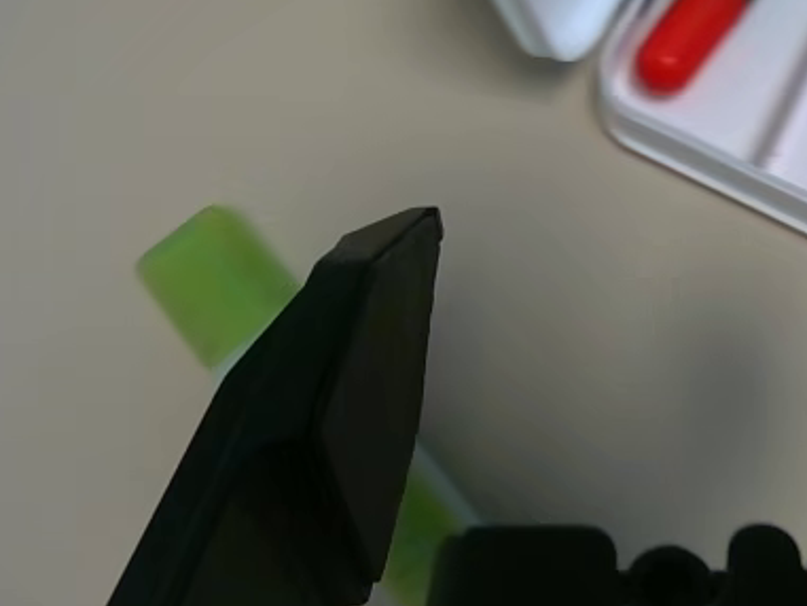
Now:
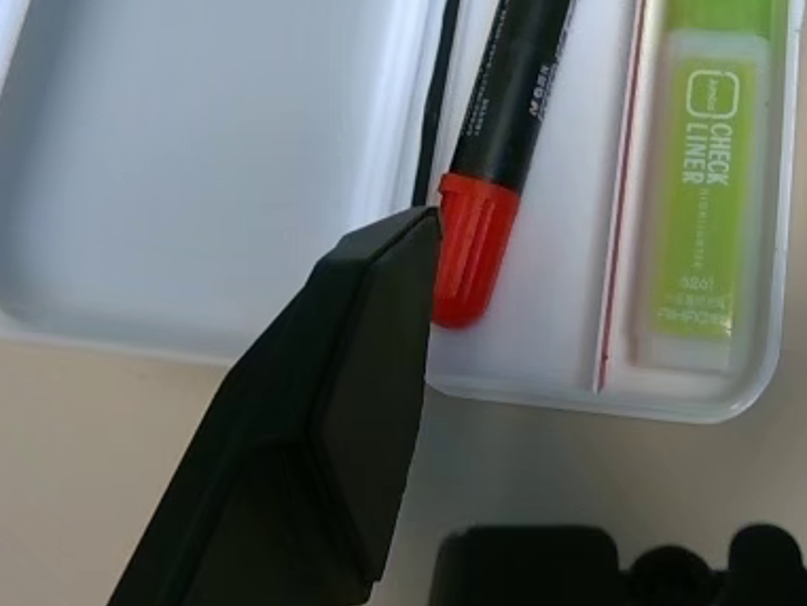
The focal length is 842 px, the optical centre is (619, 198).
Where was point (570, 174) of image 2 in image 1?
[792, 14]
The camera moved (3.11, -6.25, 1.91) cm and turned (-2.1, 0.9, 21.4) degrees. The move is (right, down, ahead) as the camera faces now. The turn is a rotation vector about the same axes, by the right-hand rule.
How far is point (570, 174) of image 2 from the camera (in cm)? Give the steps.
In image 1: (792, 14)
Lens distortion: small
Corrected for the turn = (792, 14) rotated by (2.1, -0.9, -21.4) degrees = (695, -66)
Disparity in y = -66 - 174 = -240 px
Pixels from centre = -66 - 198 = -264 px
Depth = (focal length * move down - pixels from centre * move ahead) / disparity = (842 * (-6.25) - (-264) * 1.91) / (-240) = (-5262.5 - (-504.24)) / (-240) = -4758.26 / (-240) = 19.8 cm
